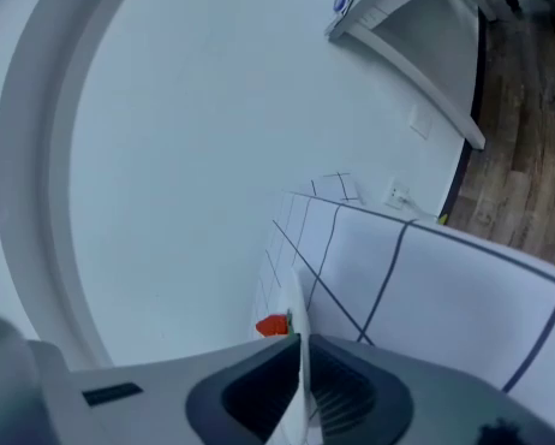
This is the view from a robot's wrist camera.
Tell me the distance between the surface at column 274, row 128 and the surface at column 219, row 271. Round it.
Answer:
14 in
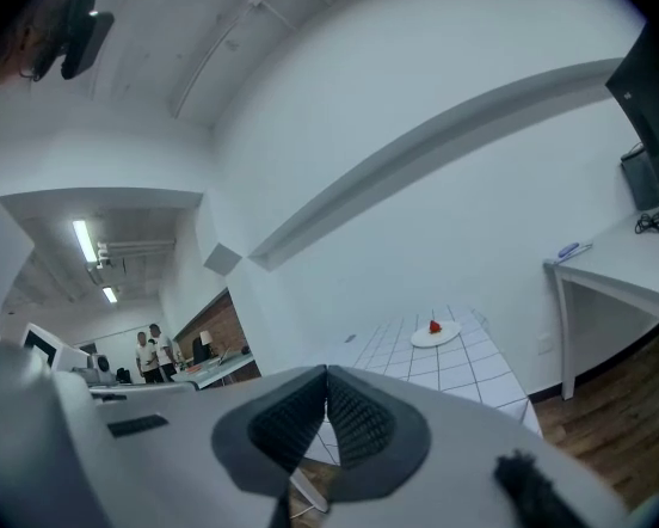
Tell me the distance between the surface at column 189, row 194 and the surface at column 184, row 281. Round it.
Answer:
56 in
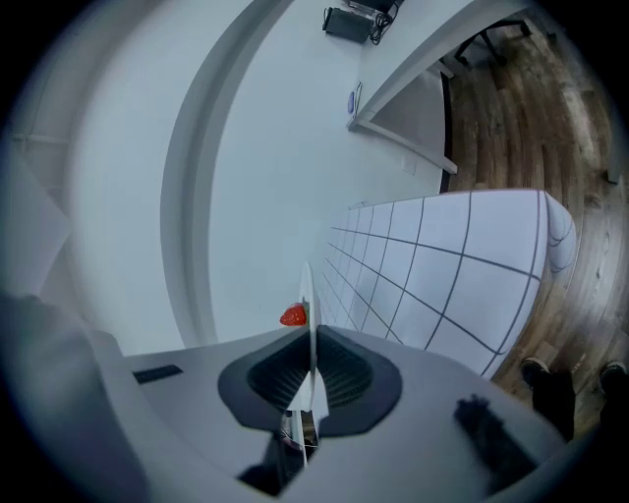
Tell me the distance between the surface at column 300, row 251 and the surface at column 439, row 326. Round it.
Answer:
23 in
